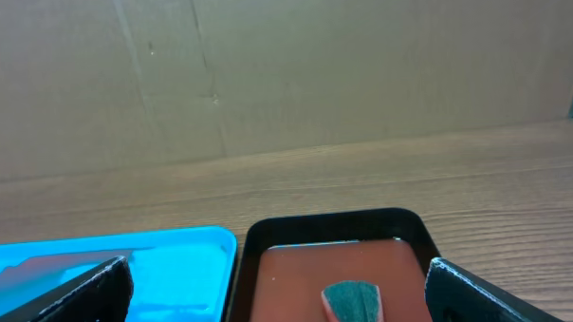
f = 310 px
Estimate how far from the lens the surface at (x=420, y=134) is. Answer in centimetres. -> About 61.8 centimetres.
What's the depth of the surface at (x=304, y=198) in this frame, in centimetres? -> About 46.5 centimetres.
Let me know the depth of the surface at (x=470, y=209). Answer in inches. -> About 15.4 inches.
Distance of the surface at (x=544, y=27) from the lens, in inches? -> About 20.8 inches.
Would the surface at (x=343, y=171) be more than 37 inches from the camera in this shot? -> No.
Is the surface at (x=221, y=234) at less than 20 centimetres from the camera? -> No.
